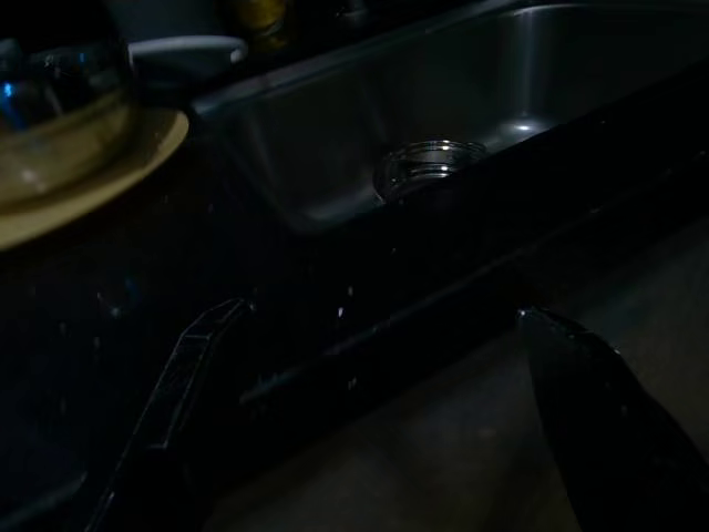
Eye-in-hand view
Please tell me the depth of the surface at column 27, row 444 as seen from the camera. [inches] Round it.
Close to 6 inches.

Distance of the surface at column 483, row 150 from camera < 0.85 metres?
yes

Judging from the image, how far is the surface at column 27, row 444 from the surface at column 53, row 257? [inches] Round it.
Roughly 5 inches.

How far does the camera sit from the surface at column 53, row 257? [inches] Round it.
Its depth is about 10 inches.

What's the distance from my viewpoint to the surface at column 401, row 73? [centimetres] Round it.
Its depth is about 61 centimetres.

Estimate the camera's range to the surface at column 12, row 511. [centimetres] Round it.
13 centimetres.

